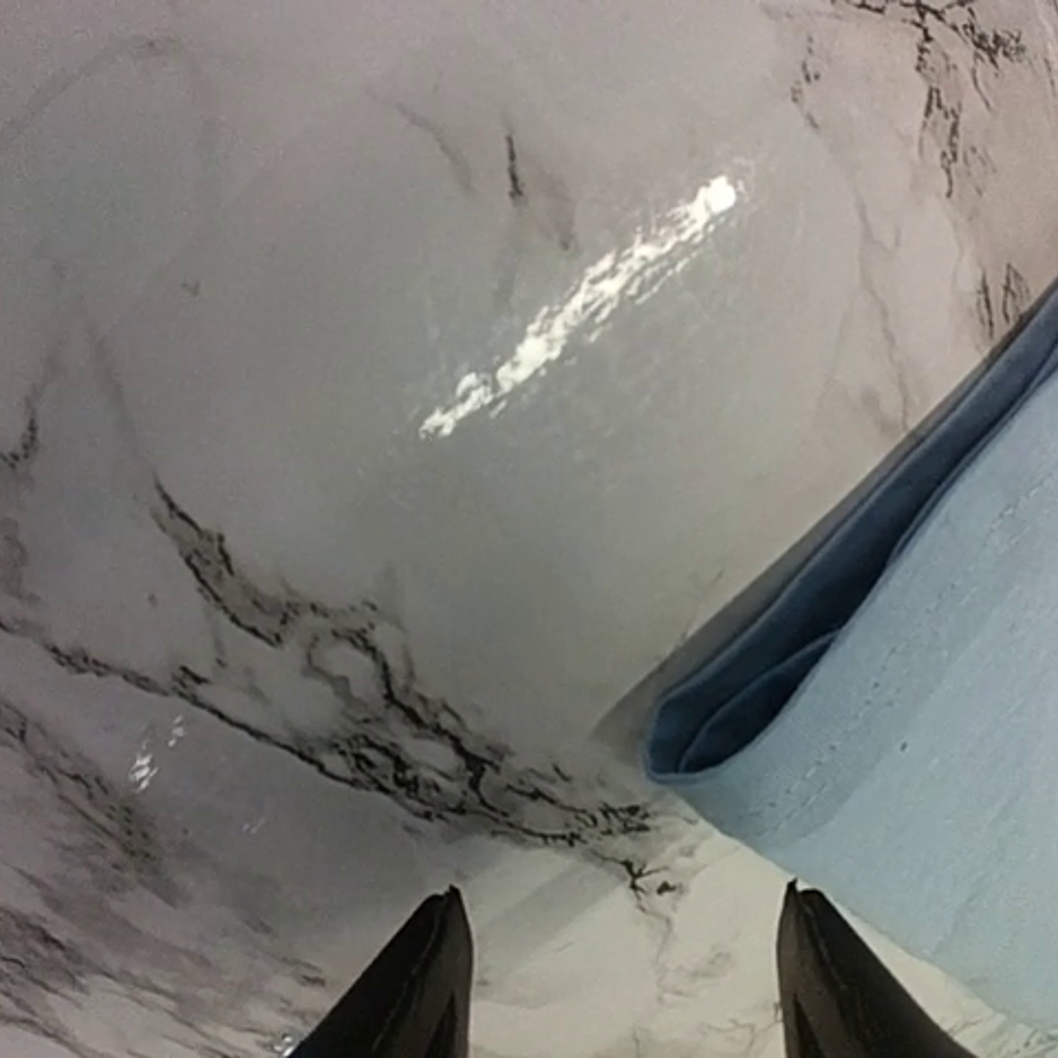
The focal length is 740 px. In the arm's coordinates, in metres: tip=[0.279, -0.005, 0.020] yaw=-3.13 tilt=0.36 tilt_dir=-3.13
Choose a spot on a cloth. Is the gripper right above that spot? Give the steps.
Cloth: at (1012, 721)
Where the gripper would land: (585, 849)
Error right in the picture ≈ 0.092 m
Error up in the picture ≈ -0.005 m, after correcting for the viewing angle (in raw pixels, the point is above the landing spot)
Picture right, in the arm's axes = (cos(yaw), sin(yaw)) = (cos(-3.13), sin(-3.13)) = (-1.000, -0.012)
Picture up, in the arm's axes = (-sin(yaw), cos(yaw)) = (0.012, -1.000)
Move = error right × picture right + error up × picture up = 0.092 × (-1.000, -0.012) + (-0.005) × (0.012, -1.000) = (-0.092, 0.004) m
Target = tip + move = (0.279, -0.005) + (-0.092, 0.004) = (0.187, -0.001) m
Length of the move = √((-0.092)² + 0.004²) = 0.092 m
Lined up (within 0.02 m)? 0.092 ≥ 0.02, so no
